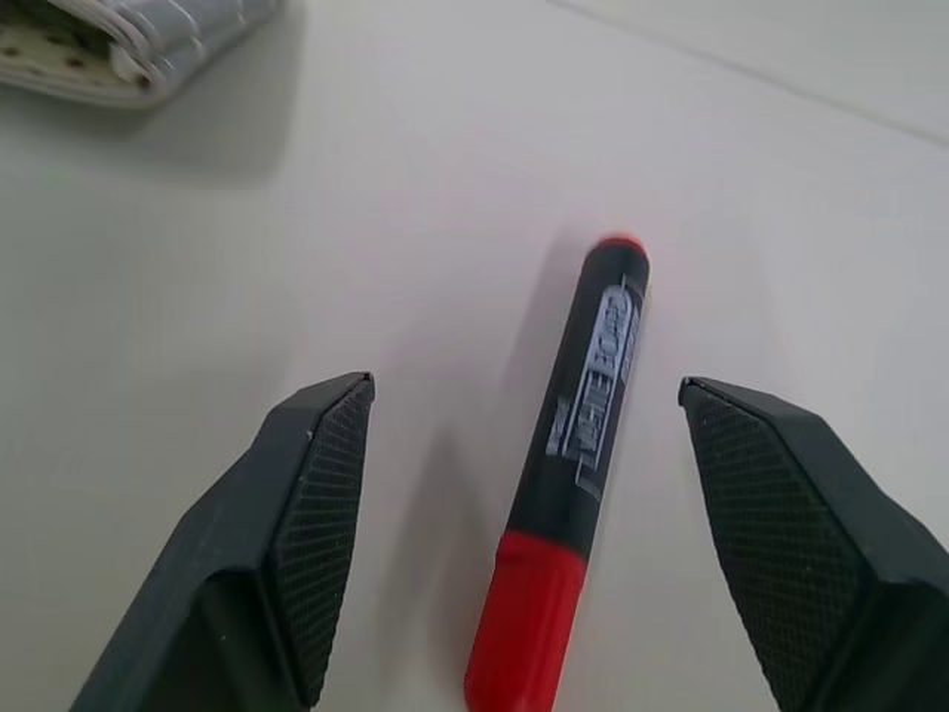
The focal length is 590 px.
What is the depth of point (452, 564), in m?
0.120
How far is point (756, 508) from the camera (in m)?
0.075
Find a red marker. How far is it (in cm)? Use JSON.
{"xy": [522, 638], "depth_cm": 10.4}
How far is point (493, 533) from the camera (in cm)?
12.6
